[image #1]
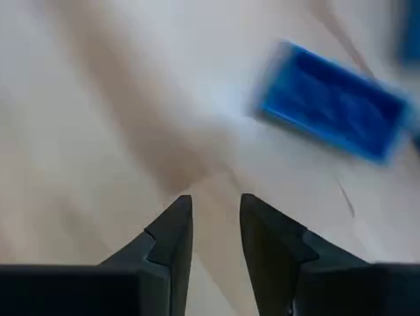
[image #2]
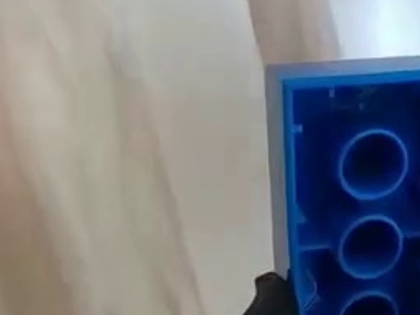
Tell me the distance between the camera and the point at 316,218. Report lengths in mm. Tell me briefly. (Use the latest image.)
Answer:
Roughly 91 millimetres from the viewpoint.
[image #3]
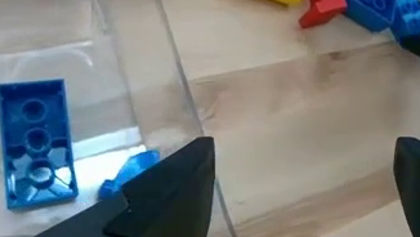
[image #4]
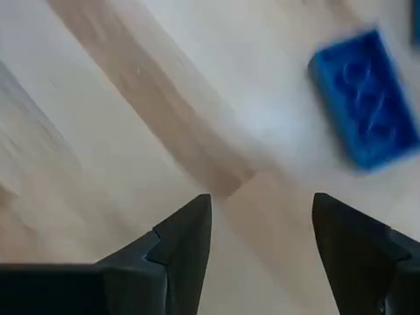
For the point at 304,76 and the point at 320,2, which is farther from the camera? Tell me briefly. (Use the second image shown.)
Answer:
Probably the point at 320,2.
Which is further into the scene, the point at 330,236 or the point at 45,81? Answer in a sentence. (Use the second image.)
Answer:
The point at 45,81 is farther.
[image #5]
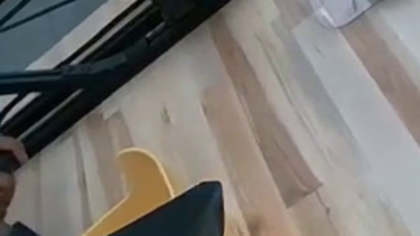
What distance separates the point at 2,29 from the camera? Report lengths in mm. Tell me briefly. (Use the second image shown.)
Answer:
Looks like 209 millimetres.
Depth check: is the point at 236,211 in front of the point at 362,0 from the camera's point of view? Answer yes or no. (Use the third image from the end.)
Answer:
Yes.
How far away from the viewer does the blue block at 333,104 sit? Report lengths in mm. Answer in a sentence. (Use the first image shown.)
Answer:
The camera is 142 millimetres from the blue block at 333,104.
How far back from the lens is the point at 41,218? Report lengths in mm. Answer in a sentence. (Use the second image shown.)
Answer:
It's roughly 216 millimetres from the lens.
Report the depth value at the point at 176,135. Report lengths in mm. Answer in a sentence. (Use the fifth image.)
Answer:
It's roughly 588 millimetres from the lens.
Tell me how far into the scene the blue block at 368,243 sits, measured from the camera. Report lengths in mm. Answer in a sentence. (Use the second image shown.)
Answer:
It's about 93 millimetres away.
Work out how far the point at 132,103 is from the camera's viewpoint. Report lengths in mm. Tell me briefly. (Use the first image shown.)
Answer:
150 millimetres.
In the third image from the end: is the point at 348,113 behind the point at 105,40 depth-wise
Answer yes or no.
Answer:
Yes.
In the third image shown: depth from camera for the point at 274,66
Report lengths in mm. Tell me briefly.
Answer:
Maybe 317 millimetres.
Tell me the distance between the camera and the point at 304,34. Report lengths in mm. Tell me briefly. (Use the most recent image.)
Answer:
Roughly 531 millimetres.
